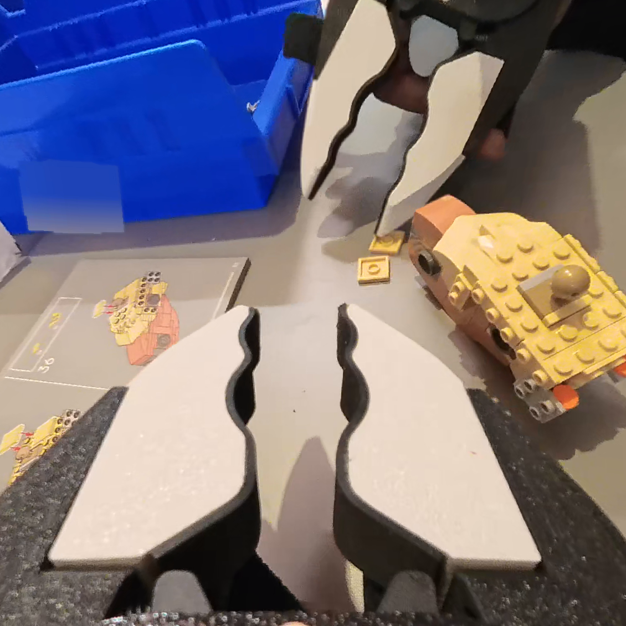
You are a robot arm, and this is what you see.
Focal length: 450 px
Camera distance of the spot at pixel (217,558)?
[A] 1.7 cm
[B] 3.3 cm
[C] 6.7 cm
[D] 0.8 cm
[C] 6.7 cm

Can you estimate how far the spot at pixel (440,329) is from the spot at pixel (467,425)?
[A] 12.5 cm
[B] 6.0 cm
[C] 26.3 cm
[A] 12.5 cm

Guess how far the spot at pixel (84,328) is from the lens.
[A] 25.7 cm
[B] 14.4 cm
[A] 25.7 cm

